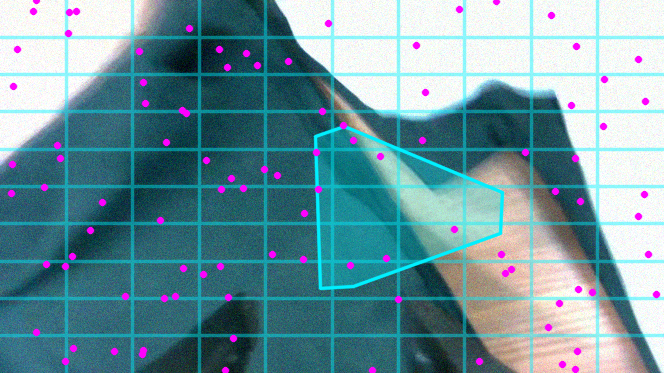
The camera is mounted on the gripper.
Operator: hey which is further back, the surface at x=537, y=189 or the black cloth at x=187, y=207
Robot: The more distant is the black cloth at x=187, y=207.
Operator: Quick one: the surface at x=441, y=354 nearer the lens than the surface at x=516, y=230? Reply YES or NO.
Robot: YES.
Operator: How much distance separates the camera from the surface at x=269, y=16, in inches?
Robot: 6.2 in.
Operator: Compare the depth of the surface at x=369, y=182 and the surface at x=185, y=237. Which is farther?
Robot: The surface at x=185, y=237, it's more distant.
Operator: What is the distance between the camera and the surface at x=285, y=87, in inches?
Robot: Depth: 6.5 in.
